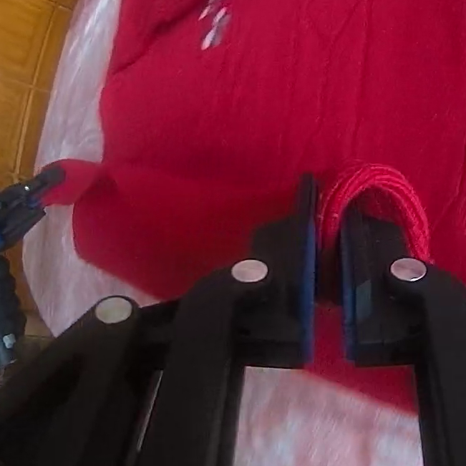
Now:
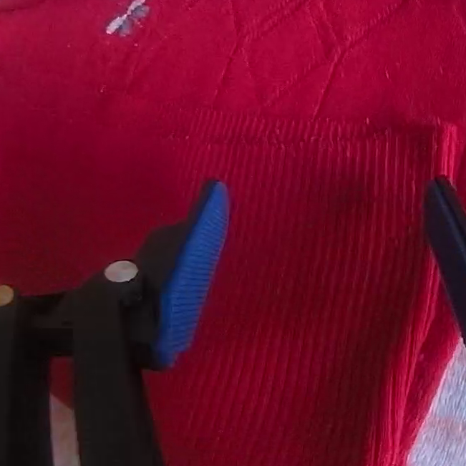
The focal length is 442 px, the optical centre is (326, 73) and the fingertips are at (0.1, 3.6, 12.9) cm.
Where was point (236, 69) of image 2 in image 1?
[302, 33]
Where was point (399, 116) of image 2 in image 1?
[422, 15]
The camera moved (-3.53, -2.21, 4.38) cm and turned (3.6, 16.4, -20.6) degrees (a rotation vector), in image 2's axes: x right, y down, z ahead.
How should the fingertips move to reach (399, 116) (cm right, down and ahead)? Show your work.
Match in image 1: (422, 15)
Lens distortion: small
Without the rotation = (422, 15) rotated by (-3.6, -16.4, 20.6) degrees = (305, 58)
Shift in x = 305 - 399 = -94 px
Pixels from centre = 305 - 326 = -21 px
Depth = (focal length · move right - pixels from centre · move ahead) / shift = (442 · (-3.53) - (-21) · 4.38) / (-94) = (-1560.26 - (-91.98)) / (-94) = -1468.28 / (-94) = 15.6 cm
Right of the camera = (x - centre x) · depth / focal length = (399 - 326) · 15.6 / 442 = 2.6 cm
Down from the camera = (y - centre y) · depth / focal length = (116 - 73) · 15.6 / 442 = 1.5 cm
From the fingertips = (right, down, depth) - fingertips = (2.6, 1.5, 15.6) - (0.1, 3.6, 12.9) = (2.5, -2.1, 2.7) cm
If I closed now, would that point be between the fingertips? no
